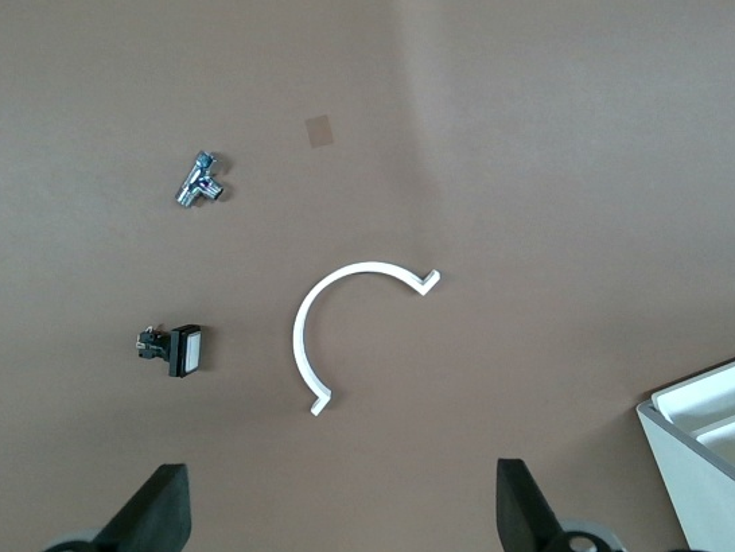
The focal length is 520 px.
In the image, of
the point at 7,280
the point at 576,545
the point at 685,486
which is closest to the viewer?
the point at 576,545

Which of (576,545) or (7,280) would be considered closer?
(576,545)

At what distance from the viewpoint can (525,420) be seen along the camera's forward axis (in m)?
0.57

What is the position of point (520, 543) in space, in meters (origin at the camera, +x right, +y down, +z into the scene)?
(0.036, 0.064, 0.123)

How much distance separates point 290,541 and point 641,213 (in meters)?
0.53

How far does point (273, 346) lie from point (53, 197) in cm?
28.1

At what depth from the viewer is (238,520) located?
1.935ft

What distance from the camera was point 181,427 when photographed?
1.900 feet

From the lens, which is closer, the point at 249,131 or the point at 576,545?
the point at 576,545

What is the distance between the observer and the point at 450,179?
0.55 meters

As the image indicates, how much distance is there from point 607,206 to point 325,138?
0.31m

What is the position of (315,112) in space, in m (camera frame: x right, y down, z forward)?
(-0.053, -0.169, 0.539)

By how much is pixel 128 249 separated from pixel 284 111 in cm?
22.1

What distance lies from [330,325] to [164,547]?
1.410ft

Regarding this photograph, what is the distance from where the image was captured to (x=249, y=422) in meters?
0.58

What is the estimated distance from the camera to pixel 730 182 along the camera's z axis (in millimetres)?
539

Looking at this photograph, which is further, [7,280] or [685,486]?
[7,280]

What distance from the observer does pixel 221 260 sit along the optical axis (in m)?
0.56

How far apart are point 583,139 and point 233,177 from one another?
1.205ft

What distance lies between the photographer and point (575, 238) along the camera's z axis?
1.801 feet

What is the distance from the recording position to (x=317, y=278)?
55.8cm

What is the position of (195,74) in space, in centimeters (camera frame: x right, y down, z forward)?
(-17.6, -20.7, 53.6)

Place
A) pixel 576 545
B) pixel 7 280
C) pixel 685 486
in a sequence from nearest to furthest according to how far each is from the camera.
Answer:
pixel 576 545, pixel 685 486, pixel 7 280
